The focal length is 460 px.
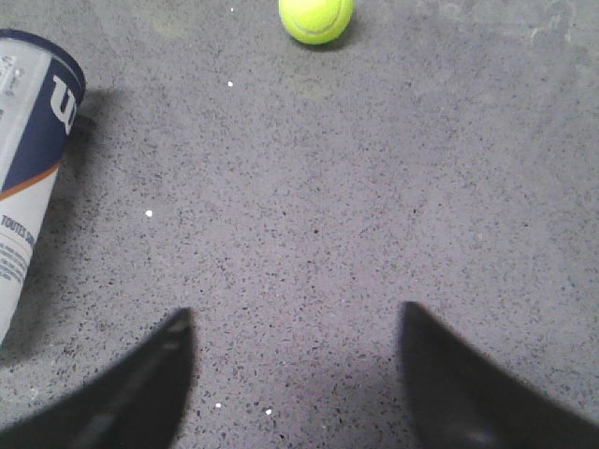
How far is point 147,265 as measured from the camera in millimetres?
304

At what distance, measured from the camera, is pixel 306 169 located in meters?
0.352

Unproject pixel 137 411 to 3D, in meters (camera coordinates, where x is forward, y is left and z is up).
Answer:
(0.072, 0.025, -0.031)

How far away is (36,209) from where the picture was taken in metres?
0.284

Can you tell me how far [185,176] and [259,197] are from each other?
5.9cm

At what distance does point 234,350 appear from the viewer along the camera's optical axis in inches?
10.78

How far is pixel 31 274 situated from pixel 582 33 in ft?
1.720

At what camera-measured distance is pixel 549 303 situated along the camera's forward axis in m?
0.295

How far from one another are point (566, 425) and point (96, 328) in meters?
0.269

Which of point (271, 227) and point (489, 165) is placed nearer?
point (271, 227)

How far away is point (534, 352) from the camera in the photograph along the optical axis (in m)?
0.278

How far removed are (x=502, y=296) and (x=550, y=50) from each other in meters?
0.272

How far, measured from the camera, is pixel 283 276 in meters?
0.301

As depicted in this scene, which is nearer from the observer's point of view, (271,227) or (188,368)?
(188,368)

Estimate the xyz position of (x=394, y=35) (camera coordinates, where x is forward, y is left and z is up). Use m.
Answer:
(0.448, -0.095, 0.173)

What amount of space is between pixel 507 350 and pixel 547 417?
23.5 centimetres

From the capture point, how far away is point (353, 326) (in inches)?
11.16

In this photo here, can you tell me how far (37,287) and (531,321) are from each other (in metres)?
0.310

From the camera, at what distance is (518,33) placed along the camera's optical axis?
45.3 cm

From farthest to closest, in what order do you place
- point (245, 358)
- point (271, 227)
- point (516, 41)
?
point (516, 41) > point (271, 227) > point (245, 358)

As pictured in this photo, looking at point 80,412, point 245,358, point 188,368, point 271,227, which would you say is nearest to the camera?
point 80,412

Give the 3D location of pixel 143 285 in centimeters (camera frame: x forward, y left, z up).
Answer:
(29.5, 9.7, -4.6)
